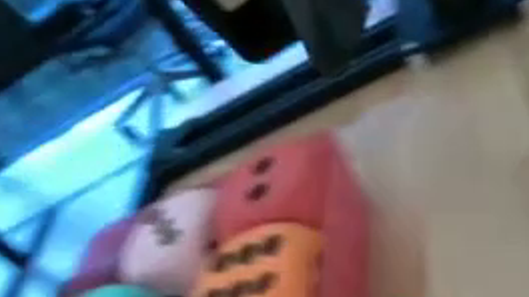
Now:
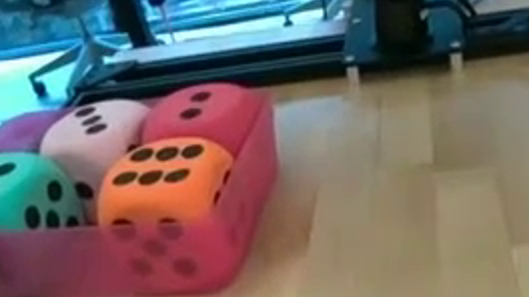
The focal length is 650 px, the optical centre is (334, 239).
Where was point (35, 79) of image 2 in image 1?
[122, 125]
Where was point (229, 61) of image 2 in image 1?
[286, 86]
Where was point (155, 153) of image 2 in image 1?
[236, 256]
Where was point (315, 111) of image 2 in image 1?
[389, 121]
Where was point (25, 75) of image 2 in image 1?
[112, 124]
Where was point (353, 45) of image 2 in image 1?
[408, 25]
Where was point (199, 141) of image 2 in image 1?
[277, 228]
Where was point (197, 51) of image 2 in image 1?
[251, 84]
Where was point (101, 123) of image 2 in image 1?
[175, 228]
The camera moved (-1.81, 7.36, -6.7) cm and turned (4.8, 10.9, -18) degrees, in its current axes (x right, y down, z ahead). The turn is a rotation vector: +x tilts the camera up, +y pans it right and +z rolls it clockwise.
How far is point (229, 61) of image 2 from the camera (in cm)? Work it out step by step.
Match in image 1: (286, 86)
Lens distortion: small
Corrected for the turn = (286, 86) rotated by (-4.8, -10.9, 18) degrees = (205, 112)
Parallax in y = 112 − 61 = 51 px
Pixels from centre = 112 − 239 = -127 px
Depth = (focal length × move down − pixels from centre × move ahead) / parallax = (650 × 7.36 − (-127) × (-6.7)) / 51 = (4784 − 850.9) / 51 = 3933.1 / 51 = 77.1 cm
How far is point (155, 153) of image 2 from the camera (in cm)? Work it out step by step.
Match in image 1: (236, 256)
Lens distortion: small
Corrected for the turn = (236, 256) rotated by (-4.8, -10.9, 18) degrees = (96, 259)
Parallax in y = 259 − 153 = 106 px
Pixels from centre = 259 − 239 = 20 px
Depth = (focal length × move down − pixels from centre × move ahead) / parallax = (650 × 7.36 − 20 × (-6.7)) / 106 = (4784 − (-134)) / 106 = 4918 / 106 = 46.4 cm
